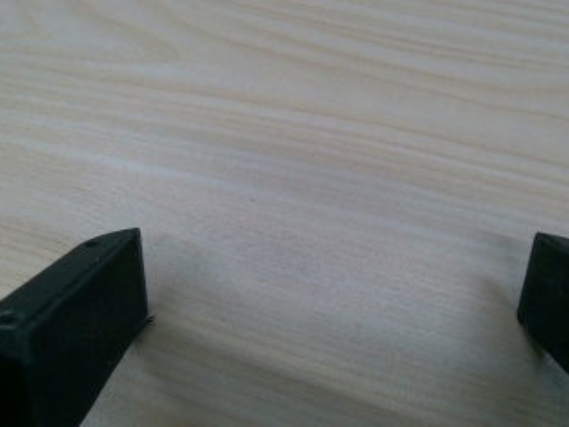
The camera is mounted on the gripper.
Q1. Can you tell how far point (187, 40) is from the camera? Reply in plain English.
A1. Around 145 mm.

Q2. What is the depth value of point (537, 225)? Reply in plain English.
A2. Roughly 109 mm from the viewpoint.

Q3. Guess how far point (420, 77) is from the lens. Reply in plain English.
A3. It's roughly 134 mm from the lens.

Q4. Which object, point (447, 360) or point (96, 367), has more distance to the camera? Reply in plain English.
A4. Looks like point (447, 360).

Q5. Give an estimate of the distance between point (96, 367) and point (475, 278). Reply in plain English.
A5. It comes to 92 mm.

